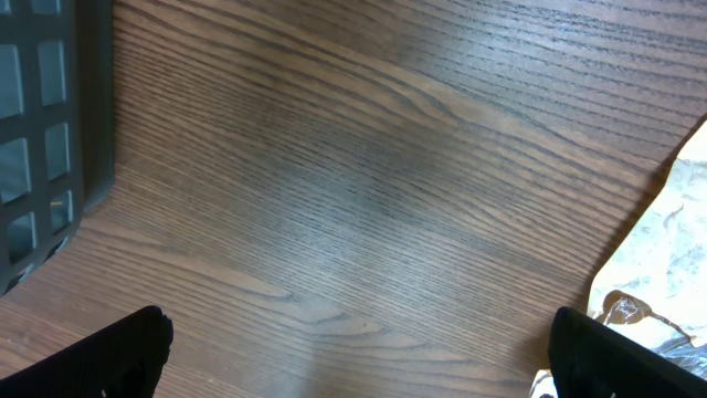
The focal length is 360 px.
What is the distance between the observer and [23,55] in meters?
0.135

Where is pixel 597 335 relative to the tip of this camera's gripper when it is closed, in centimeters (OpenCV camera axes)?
(5.2, -0.5, -2.1)

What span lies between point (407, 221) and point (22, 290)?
0.313 metres

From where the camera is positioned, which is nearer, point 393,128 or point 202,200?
point 393,128

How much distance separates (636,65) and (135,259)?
1.043 ft

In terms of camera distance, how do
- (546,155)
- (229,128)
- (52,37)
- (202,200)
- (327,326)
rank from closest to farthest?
(52,37) → (546,155) → (229,128) → (202,200) → (327,326)

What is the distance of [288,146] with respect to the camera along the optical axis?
204mm

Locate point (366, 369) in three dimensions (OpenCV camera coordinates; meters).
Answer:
(0.008, 0.124, 0.262)

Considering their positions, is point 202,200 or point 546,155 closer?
point 546,155

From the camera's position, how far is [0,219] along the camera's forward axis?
0.472 feet

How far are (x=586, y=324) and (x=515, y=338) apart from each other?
17.4 centimetres

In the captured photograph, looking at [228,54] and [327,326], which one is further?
[327,326]

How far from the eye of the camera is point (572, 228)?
198 mm

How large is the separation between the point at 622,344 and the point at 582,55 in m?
0.144

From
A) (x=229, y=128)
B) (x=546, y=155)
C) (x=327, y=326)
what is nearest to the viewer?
(x=546, y=155)

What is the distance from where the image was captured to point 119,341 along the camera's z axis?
0.075 meters

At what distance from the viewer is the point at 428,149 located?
19.3cm

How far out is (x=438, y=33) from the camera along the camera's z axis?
0.171 meters

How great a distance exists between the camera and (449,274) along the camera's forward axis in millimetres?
221

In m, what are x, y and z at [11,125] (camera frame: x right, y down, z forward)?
(-0.133, -0.029, 0.137)

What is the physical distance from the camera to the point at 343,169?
0.672 ft

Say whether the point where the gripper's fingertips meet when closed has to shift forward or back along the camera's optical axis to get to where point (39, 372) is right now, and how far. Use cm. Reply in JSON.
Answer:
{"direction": "back", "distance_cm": 3.4}

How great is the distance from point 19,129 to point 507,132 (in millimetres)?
216

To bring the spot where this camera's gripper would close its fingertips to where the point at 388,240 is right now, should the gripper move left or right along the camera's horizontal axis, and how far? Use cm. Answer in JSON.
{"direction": "right", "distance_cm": 2.1}

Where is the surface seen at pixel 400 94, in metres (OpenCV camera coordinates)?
(0.023, -0.054, 0.184)

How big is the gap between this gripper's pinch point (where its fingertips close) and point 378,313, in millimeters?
152

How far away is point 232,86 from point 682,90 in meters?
0.221
